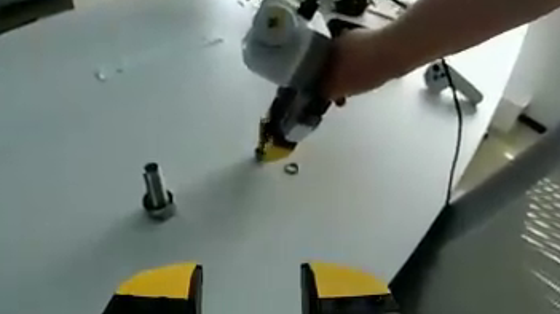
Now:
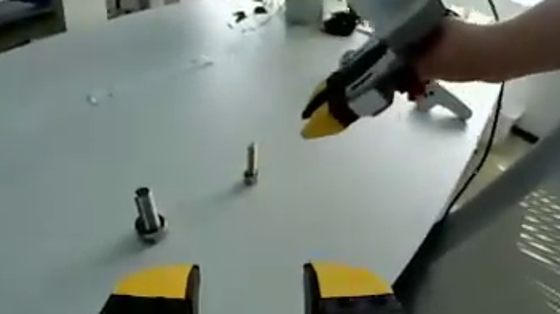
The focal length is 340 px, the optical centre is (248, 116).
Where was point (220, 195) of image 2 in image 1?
[231, 169]
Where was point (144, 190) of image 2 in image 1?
[153, 165]
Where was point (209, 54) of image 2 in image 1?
[219, 32]
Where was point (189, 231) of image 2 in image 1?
[197, 210]
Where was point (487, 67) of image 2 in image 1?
moved
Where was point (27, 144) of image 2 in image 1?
[34, 120]
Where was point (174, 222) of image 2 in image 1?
[182, 199]
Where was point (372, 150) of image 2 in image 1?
[382, 132]
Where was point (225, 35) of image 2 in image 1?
[236, 13]
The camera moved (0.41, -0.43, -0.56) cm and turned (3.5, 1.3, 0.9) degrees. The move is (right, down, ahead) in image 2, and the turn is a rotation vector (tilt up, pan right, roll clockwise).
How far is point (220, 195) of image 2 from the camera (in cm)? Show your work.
Match in image 1: (231, 169)
Lens distortion: small
Corrected for the turn = (231, 169) rotated by (-3.5, -1.3, -0.9) degrees = (224, 191)
Parallax in x = 224 − 220 = 4 px, too small to triangulate
Estimated depth ≈ 40.5 cm
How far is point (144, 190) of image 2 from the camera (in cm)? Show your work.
Match in image 1: (153, 165)
Lens distortion: small
Corrected for the turn = (153, 165) rotated by (-3.5, -1.3, -0.9) degrees = (144, 188)
Parallax in y = 188 − 190 = -2 px, too small to triangulate
Estimated depth ≈ 32.0 cm
